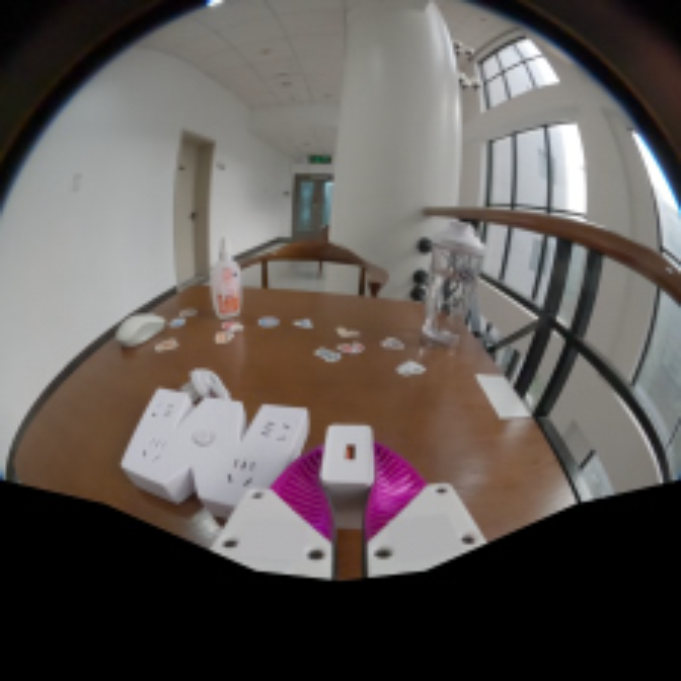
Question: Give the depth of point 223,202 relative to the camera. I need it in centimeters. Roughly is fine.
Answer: 359 cm

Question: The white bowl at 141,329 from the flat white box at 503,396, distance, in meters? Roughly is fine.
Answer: 0.57 m

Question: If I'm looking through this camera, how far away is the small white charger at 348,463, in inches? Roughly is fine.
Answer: 5 in

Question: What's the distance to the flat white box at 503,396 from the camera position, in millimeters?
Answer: 312 mm

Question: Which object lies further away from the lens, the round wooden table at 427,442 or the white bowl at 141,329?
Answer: the white bowl

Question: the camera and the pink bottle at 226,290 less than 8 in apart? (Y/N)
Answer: N

